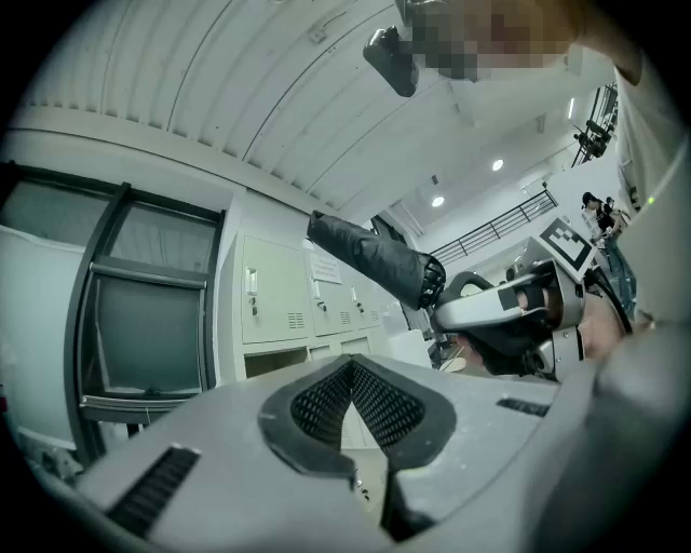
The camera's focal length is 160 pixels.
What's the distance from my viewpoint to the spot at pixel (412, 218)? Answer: Close to 545.9 centimeters.
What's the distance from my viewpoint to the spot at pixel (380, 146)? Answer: Close to 131.6 centimeters.
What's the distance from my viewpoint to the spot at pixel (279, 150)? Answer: Close to 117.5 centimeters.
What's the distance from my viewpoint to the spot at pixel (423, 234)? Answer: Close to 604.9 centimeters.
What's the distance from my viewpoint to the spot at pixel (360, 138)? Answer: Close to 123.4 centimeters.
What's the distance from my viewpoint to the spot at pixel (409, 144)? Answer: Close to 129.2 centimeters.
